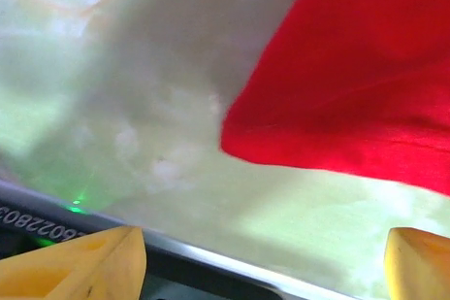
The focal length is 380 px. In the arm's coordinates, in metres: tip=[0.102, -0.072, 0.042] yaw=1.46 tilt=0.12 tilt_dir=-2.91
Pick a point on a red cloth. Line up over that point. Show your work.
Red cloth: pixel (415, 64)
Going straight down, the gripper lands at: (268, 156)
Offset right in the picture ≈ 0.042 m
Offset up in the picture ≈ 0.034 m
Picture right, in the arm's axes = (cos(yaw), sin(yaw)) = (cos(1.46), sin(1.46)) = (0.111, 0.994)
Picture up, in the arm's axes = (-sin(yaw), cos(yaw)) = (-0.994, 0.111)
Move = offset right · picture right + offset up · picture up = 0.042 · (0.111, 0.994) + 0.034 · (-0.994, 0.111) = (-0.029, 0.046) m
New position = tip + move = (0.102, -0.072) + (-0.029, 0.046) = (0.073, -0.026) m
Length of the move = √((-0.029)² + 0.046²) = 0.054 m
Lined up before the move (within 0.02 m)? 0.054 ≥ 0.02, so no
